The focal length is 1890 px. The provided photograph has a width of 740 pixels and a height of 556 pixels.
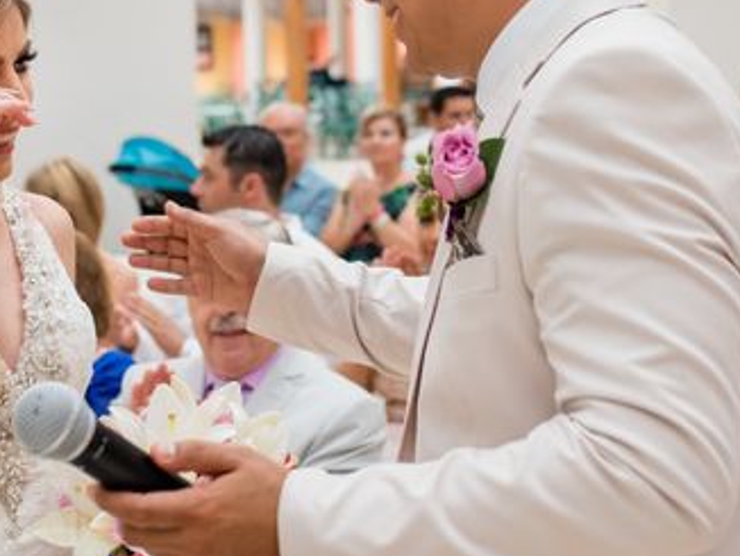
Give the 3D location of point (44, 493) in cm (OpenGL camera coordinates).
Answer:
(-42, -28, -241)

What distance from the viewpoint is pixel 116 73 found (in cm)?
600

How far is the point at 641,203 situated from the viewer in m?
1.49

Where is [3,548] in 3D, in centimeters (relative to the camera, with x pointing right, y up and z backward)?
(-47, -34, -239)

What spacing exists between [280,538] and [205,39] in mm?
36528

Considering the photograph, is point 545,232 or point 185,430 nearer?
point 545,232

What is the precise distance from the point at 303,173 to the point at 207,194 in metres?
2.20

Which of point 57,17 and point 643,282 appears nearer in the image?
point 643,282

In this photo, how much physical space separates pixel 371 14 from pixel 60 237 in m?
23.3

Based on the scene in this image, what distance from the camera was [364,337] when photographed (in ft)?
6.83

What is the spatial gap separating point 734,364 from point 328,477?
0.33 meters

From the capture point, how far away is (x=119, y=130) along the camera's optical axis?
606cm

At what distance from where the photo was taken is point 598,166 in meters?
1.52

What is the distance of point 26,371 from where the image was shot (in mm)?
2435

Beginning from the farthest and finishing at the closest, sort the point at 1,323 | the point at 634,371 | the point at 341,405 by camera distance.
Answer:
the point at 341,405 > the point at 1,323 > the point at 634,371

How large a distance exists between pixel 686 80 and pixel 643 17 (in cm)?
11

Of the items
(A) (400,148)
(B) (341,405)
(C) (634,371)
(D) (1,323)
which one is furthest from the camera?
(A) (400,148)

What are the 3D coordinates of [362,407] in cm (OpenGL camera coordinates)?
(-2, -26, -386)

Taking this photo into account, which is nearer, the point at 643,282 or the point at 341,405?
the point at 643,282

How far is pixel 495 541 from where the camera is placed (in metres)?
1.47

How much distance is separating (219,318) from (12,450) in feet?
5.12

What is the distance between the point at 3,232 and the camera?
2.56 metres

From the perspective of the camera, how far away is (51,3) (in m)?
5.74
